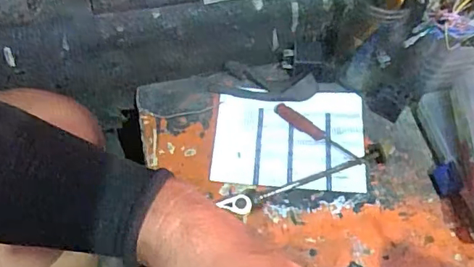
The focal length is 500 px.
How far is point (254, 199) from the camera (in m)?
0.43
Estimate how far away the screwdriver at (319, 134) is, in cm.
47.9
